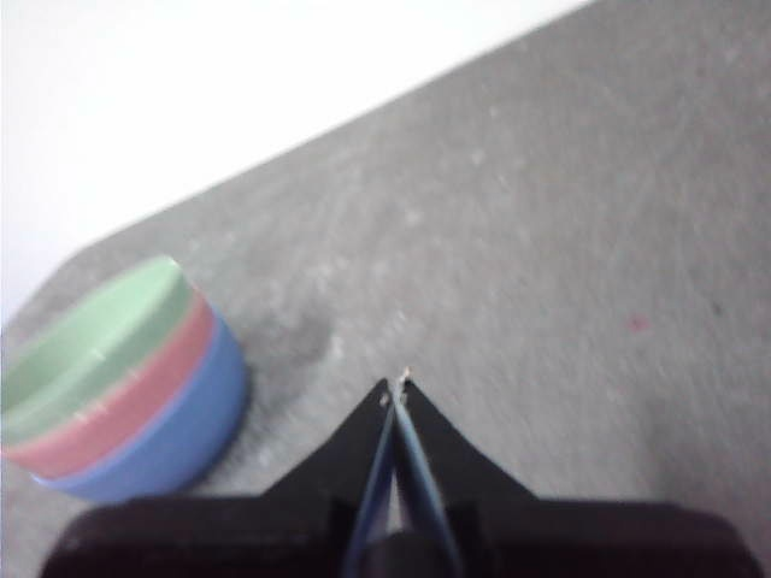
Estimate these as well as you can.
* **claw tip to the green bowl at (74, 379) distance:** 9 inches.
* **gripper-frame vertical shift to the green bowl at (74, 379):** Down: 3 inches.
